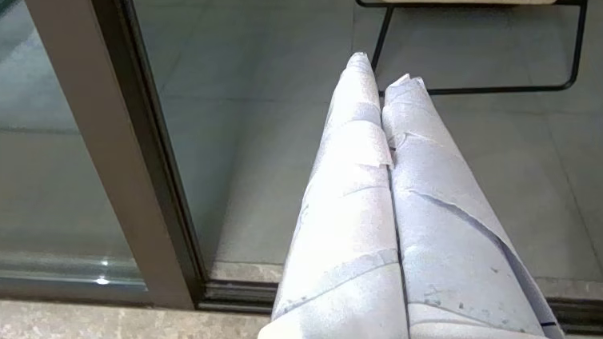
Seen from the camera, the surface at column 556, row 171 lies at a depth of 52.6 inches.
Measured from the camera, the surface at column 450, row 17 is 72.8 inches away.
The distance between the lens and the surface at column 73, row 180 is 53.8 inches.
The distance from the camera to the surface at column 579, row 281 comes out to 44.1 inches.
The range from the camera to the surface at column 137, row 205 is 34.5 inches.
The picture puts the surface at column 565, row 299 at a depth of 42.2 inches.
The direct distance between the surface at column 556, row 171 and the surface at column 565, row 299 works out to 15.5 inches.
